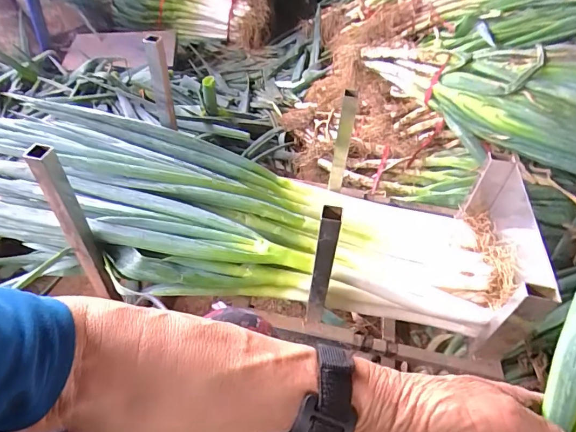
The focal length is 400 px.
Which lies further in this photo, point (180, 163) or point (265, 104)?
point (265, 104)

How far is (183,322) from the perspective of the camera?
0.269m

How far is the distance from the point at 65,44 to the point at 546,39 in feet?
5.248

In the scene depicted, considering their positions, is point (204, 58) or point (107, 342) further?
point (204, 58)

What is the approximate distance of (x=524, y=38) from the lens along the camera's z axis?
1.128 meters

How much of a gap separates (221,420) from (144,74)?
1.028 m

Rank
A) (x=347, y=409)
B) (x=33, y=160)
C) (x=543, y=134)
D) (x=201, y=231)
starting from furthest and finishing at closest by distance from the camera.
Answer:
(x=543, y=134), (x=201, y=231), (x=33, y=160), (x=347, y=409)

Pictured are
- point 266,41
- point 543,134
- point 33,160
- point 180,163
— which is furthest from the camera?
point 266,41

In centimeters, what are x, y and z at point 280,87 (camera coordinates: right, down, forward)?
(-2.6, -43.6, 136.4)

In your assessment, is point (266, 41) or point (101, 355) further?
point (266, 41)

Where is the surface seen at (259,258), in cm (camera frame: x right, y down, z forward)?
(-4.3, 6.3, 58.9)

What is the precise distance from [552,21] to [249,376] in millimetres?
1277

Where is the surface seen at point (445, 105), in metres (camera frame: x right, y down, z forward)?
(0.353, -0.251, 0.936)

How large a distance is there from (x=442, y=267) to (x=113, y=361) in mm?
590

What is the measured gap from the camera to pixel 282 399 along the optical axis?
252 mm

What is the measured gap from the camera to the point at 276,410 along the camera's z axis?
0.252m

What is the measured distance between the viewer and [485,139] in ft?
2.980

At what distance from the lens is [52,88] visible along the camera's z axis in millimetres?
1044

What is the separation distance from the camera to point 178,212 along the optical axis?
615 millimetres

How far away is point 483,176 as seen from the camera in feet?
2.341

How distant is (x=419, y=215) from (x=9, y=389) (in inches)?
27.55

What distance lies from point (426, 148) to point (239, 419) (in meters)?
0.862

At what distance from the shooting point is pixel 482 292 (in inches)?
25.27
